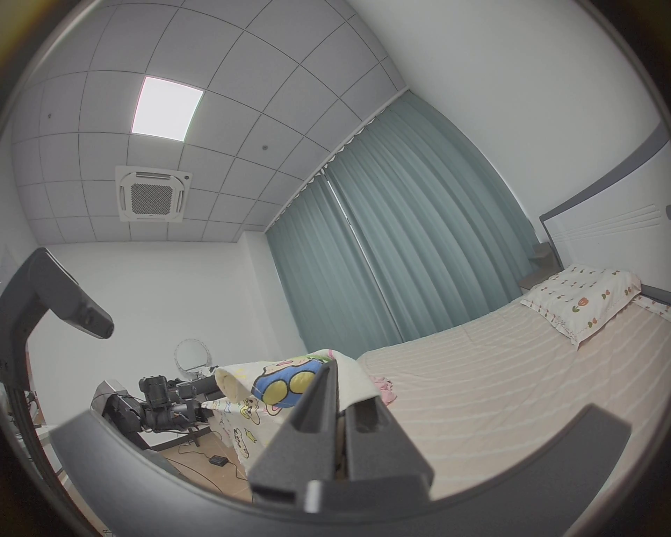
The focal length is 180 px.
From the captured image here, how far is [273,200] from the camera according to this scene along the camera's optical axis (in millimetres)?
2705

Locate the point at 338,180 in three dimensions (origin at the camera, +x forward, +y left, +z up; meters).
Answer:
(2.269, -0.054, 1.183)

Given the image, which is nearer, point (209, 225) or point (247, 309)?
point (209, 225)

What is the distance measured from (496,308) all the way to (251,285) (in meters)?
3.331

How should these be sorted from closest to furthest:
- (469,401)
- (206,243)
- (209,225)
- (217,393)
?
(469,401) → (217,393) → (209,225) → (206,243)

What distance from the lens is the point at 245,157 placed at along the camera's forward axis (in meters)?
1.793

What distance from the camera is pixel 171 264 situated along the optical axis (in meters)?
2.211

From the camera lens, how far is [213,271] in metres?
2.694

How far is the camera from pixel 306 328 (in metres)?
2.775

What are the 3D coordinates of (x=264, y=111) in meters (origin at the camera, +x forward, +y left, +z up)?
(1.375, 0.709, 1.574)

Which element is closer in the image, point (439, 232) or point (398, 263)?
point (439, 232)

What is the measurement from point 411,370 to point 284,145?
251.8 cm

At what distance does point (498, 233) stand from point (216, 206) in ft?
11.077

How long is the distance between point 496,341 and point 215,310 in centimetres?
321.9

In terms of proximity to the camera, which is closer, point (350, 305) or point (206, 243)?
point (350, 305)

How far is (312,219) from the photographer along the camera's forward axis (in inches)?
101.81

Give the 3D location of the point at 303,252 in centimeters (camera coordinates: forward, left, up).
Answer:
(273.6, 48.4, 25.5)

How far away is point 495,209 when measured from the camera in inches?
49.17

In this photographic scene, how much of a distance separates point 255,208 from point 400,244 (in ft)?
7.411

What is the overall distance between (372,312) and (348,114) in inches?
94.18

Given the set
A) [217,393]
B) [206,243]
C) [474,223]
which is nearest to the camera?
[474,223]

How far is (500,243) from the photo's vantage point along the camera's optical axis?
1.251 m

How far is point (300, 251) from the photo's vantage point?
277.8cm
